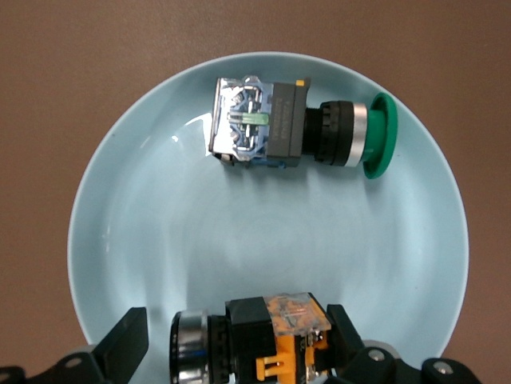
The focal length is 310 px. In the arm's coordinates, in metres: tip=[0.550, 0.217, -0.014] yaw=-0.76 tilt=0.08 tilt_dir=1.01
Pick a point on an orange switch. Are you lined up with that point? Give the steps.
Orange switch: at (276, 336)
Where the gripper would land: (238, 312)
Error right in the image ≈ 0.019 m
Error up in the image ≈ 0.007 m (measured parallel to the ground, though from here the point appears below the landing spot)
Image right, in the arm's axes = (cos(yaw), sin(yaw)) = (cos(-0.76), sin(-0.76)) = (0.725, -0.689)
Image up, in the arm's axes = (-sin(yaw), cos(yaw)) = (0.689, 0.725)
Move = error right * image right + error up * image up = 0.019 * (0.725, -0.689) + 0.007 * (0.689, 0.725) = (0.019, -0.008) m
Goal = tip + move = (0.550, 0.217) + (0.019, -0.008) = (0.569, 0.209) m
Distance to move = sqrt(0.019^2 + (-0.008)^2) = 0.021 m
Lined up (within 0.02 m)? 0.021 >= 0.02, so no
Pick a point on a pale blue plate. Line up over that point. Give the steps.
Pale blue plate: at (120, 209)
Where the gripper would land: (238, 312)
Error right in the image ≈ -0.059 m
Error up in the image ≈ 0.056 m
Image right, in the arm's axes = (cos(yaw), sin(yaw)) = (cos(-0.76), sin(-0.76)) = (0.725, -0.689)
Image up, in the arm's axes = (-sin(yaw), cos(yaw)) = (0.689, 0.725)
Move = error right * image right + error up * image up = -0.059 * (0.725, -0.689) + 0.056 * (0.689, 0.725) = (-0.004, 0.081) m
Goal = tip + move = (0.550, 0.217) + (-0.004, 0.081) = (0.546, 0.298) m
Distance to move = sqrt((-0.004)^2 + 0.081^2) = 0.081 m
Lined up before the move (within 0.02 m)? 0.081 >= 0.02, so no
